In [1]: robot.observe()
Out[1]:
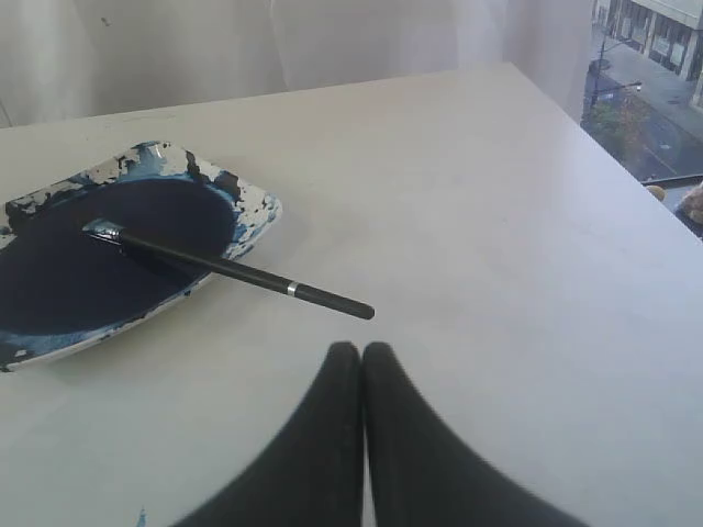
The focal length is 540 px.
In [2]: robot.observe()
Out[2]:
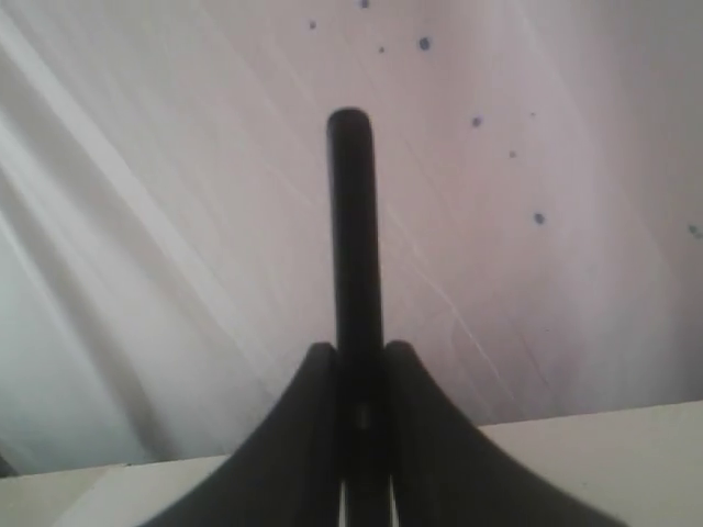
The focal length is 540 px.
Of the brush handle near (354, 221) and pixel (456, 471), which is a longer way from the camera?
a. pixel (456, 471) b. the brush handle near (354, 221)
b.
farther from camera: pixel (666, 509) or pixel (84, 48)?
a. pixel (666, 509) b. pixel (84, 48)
b.
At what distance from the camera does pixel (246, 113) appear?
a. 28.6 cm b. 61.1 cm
b.
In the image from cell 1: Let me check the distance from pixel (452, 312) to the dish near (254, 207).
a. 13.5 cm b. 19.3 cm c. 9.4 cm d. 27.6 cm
b.
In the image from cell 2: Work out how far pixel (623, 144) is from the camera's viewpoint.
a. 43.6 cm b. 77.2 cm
a.
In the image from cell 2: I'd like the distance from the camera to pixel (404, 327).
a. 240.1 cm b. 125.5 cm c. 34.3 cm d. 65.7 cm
d.
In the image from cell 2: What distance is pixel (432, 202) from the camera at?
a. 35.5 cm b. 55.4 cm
b.
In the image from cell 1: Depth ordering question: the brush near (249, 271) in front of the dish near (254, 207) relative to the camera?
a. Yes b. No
a.
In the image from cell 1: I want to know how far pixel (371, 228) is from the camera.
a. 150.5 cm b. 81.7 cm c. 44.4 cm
c.
